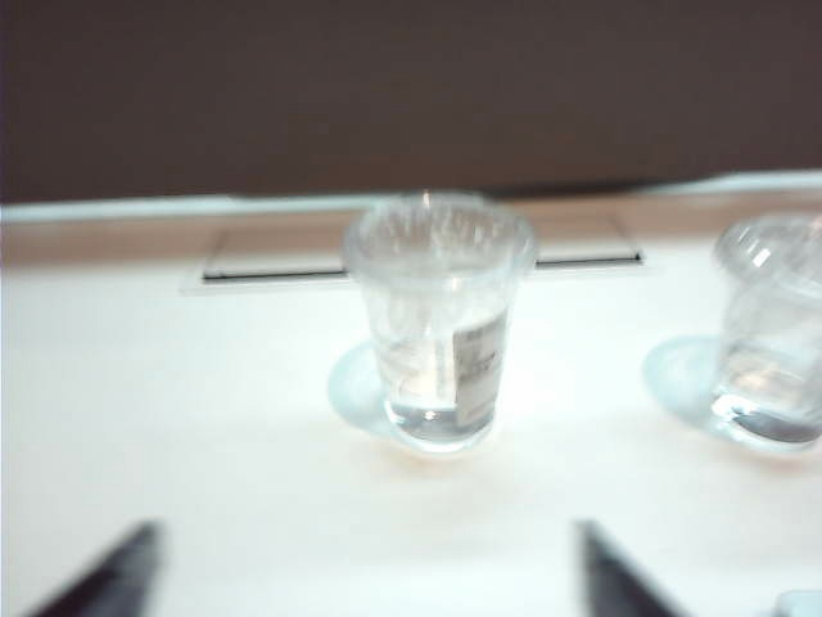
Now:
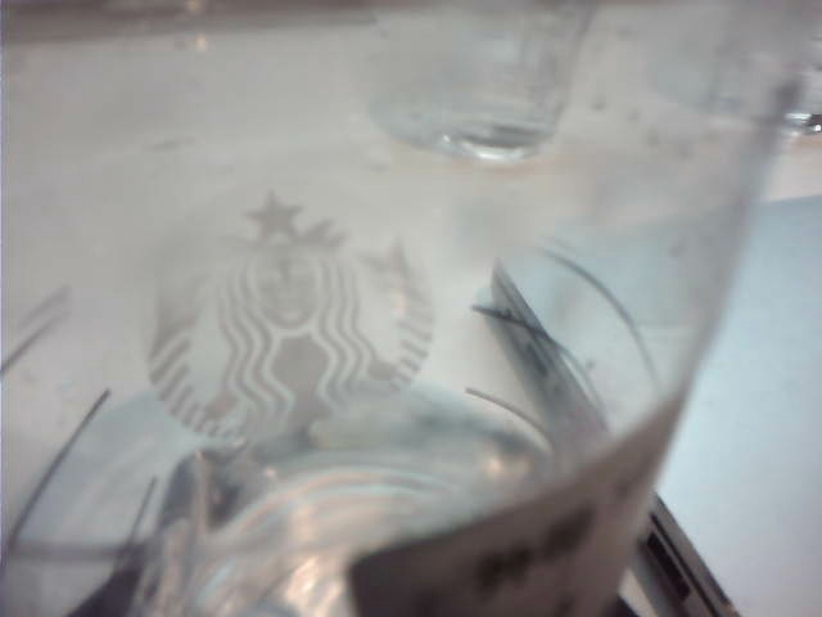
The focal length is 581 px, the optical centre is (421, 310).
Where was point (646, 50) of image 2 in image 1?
out of view
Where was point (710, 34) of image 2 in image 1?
out of view
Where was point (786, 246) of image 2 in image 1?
out of view
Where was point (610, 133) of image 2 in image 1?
out of view
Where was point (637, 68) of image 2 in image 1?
out of view
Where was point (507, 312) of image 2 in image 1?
out of view
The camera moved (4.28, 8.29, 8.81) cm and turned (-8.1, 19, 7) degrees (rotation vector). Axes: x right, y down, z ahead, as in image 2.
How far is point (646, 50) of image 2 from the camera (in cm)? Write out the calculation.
In image 1: out of view, so can't triangulate
Depth by eye ~ 42.0 cm
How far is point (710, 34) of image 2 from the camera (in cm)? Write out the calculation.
In image 1: out of view, so can't triangulate
Depth by eye ~ 39.2 cm
